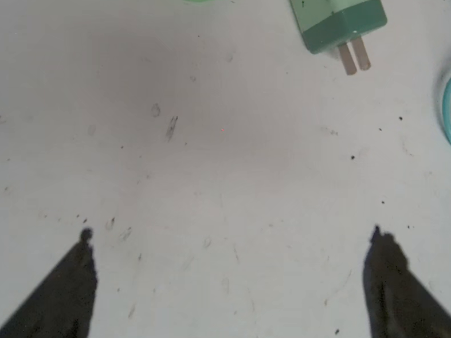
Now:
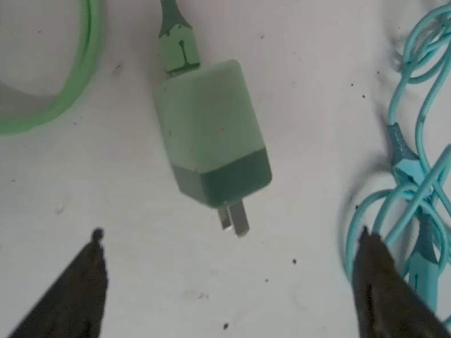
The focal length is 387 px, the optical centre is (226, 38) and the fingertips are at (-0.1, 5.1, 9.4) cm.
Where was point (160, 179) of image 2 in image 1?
[293, 44]
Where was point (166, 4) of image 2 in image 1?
out of view
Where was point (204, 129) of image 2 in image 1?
out of view
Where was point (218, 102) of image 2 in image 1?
out of view
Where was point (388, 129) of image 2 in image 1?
out of view
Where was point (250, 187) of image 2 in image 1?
[370, 25]
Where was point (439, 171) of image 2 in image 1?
out of view
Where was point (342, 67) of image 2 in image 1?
out of view
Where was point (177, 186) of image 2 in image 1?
[306, 48]
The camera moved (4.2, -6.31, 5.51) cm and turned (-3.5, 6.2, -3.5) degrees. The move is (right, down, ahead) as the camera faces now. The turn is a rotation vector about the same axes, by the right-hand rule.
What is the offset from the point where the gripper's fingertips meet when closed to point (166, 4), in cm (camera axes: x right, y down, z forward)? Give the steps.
In image 1: out of view, so can't triangulate
Depth ≈ 16.3 cm
Right of the camera = (x − centre x) × depth ÷ focal length = (166 − 226) × 16.3 ÷ 387 = -2.5 cm
Down from the camera = (y − centre y) × depth ÷ focal length = (4 − 38) × 16.3 ÷ 387 = -1.4 cm
Offset = (right, down, depth) − fingertips = (-2.5, -1.4, 16.3) − (-0.1, 5.1, 9.4) = (-2.4, -6.5, 6.9) cm
Is that point where the fingertips would close? no
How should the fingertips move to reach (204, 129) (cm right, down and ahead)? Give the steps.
In image 1: out of view, so can't triangulate
Depth ≈ 13.2 cm
Right of the camera ≈ -0.8 cm
Down from the camera ≈ 2.9 cm
Offset = (right, down, depth) − fingertips = (-0.8, 2.9, 13.2) − (-0.1, 5.1, 9.4) = (-0.7, -2.2, 3.8) cm
Is that point where the fingertips would close? no
